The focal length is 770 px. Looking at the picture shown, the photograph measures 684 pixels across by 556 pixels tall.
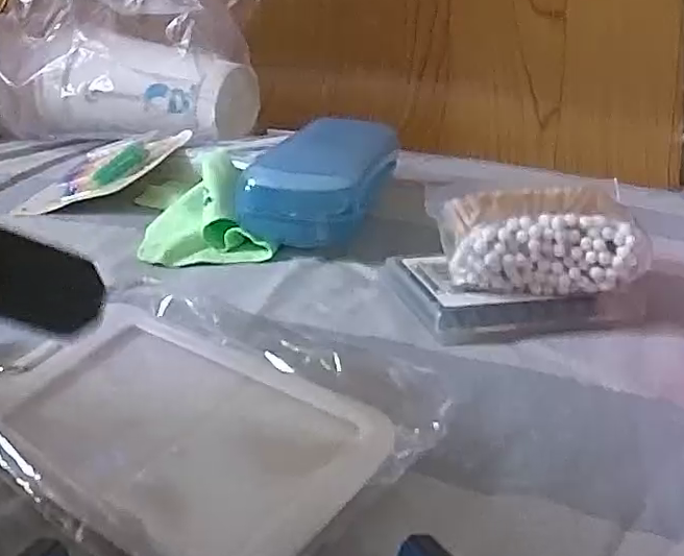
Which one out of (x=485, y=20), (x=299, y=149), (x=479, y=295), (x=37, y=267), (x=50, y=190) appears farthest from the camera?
(x=485, y=20)

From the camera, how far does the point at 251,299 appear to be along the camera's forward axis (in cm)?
29.1

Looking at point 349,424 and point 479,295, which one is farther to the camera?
point 479,295

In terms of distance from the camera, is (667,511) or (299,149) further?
(299,149)

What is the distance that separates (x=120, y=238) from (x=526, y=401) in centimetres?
20.5

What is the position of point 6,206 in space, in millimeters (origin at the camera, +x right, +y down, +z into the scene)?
(-182, -43, 400)

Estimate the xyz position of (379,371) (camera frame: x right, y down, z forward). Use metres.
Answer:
(0.012, 0.029, 0.244)

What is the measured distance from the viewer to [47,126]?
1.791 feet

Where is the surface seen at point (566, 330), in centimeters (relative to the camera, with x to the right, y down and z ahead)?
(8.2, 1.7, 27.6)

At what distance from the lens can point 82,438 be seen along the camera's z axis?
0.20 metres

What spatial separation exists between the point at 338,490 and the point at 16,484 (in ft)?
0.27

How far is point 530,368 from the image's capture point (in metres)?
0.25

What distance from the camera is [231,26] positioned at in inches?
20.28

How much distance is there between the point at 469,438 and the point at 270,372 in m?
0.06

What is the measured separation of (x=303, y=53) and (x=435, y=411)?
1.519ft

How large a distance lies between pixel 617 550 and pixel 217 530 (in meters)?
0.10

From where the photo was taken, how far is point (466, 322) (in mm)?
269

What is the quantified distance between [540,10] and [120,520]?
20.20 inches

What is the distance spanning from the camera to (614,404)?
23.3 centimetres

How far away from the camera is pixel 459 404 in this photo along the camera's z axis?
0.750 feet

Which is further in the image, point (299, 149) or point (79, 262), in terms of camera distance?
point (299, 149)

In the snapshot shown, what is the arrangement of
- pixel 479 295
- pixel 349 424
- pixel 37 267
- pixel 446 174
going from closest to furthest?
pixel 37 267 → pixel 349 424 → pixel 479 295 → pixel 446 174

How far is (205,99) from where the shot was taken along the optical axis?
50.6 cm
